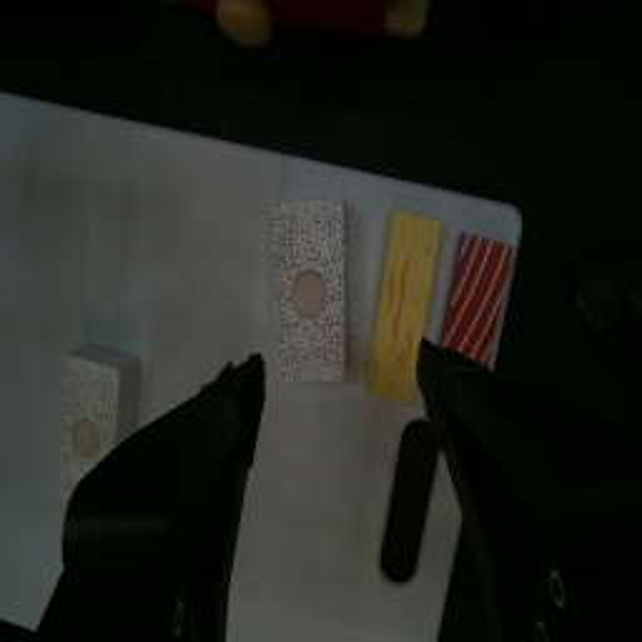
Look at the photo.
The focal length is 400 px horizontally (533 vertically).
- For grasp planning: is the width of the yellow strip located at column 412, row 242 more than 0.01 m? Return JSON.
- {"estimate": true}
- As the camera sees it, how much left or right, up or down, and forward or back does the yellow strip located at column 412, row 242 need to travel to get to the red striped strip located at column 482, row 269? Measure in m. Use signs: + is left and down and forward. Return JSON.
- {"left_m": -0.035, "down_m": 0.011, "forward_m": -0.002}
